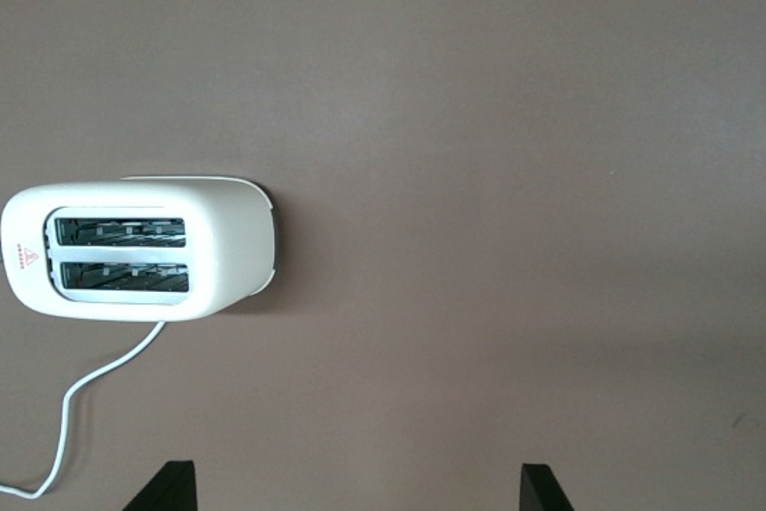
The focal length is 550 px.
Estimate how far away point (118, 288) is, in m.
0.53
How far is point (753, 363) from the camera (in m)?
0.61
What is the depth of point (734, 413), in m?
0.62
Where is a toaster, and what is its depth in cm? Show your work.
Position in the image: (139, 249)
Edges: (133, 178), (142, 320)
Apparent size = sqrt((142 - 133)**2 + (320 - 178)**2) = 142 px
True size ~ 13.3 cm
Depth = focal length * true size / apparent size = 550 * 13.3 / 142 = 51.5 cm
